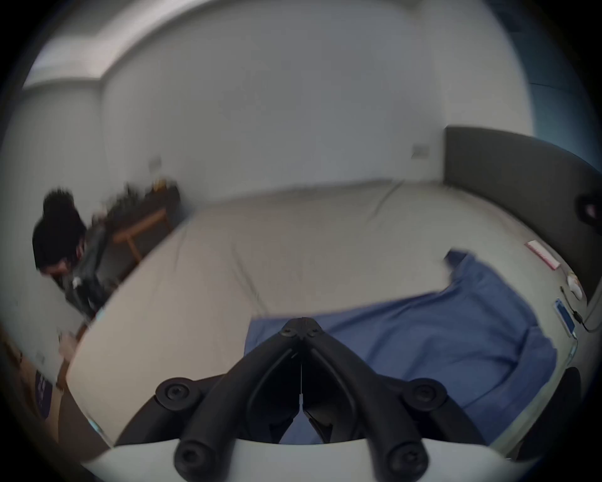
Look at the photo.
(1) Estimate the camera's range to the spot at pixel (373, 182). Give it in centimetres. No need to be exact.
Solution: Approximately 120cm.
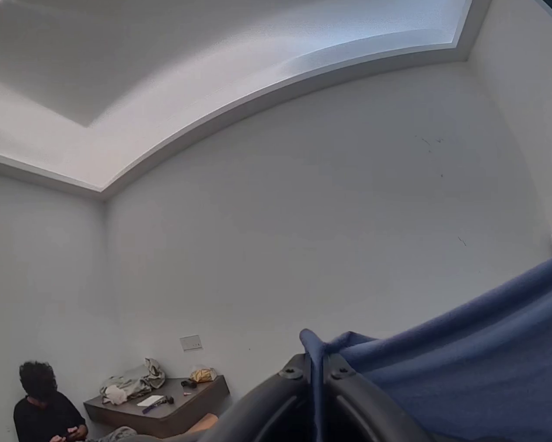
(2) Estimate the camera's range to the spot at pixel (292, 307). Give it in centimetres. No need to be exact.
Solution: Approximately 132cm.
